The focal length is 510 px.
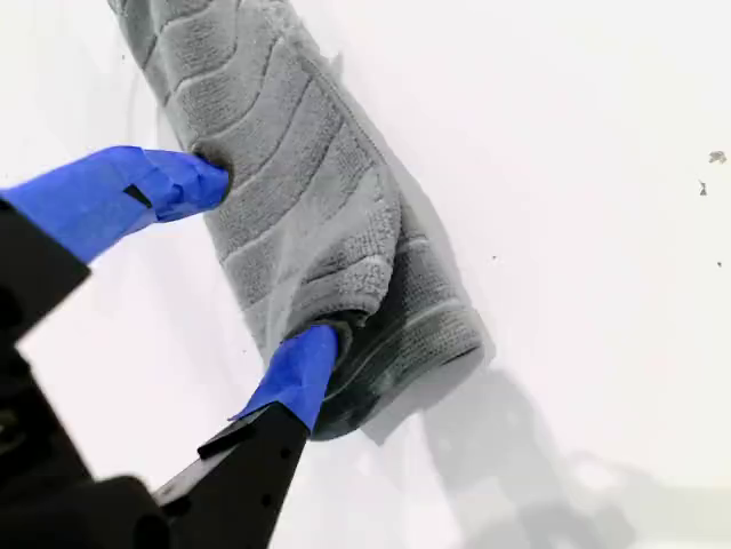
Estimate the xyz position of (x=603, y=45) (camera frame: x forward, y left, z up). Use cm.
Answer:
(15.5, -7.0, 6.8)

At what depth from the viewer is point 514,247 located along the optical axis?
0.578 feet

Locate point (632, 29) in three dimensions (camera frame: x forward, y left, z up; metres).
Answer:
(0.150, -0.076, 0.071)

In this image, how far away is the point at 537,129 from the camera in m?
0.169

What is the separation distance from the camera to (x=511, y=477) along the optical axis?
18.1 centimetres

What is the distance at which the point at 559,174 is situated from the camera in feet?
0.542

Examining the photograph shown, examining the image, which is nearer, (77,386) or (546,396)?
(546,396)

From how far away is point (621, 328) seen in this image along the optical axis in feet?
0.516

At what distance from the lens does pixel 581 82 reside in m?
0.159

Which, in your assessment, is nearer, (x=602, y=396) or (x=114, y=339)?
(x=602, y=396)

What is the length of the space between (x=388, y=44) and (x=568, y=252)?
0.107 m

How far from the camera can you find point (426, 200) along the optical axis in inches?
7.74

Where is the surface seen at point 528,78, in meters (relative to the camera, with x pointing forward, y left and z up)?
(0.170, -0.052, 0.064)

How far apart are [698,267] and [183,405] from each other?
0.254 meters

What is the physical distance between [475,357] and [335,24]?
0.149 meters

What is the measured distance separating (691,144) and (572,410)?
0.086m

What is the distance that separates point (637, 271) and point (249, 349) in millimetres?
177

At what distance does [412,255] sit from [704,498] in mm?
108

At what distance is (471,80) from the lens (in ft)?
0.598

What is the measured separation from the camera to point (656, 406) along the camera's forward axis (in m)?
0.152

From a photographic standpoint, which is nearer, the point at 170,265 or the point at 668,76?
the point at 668,76
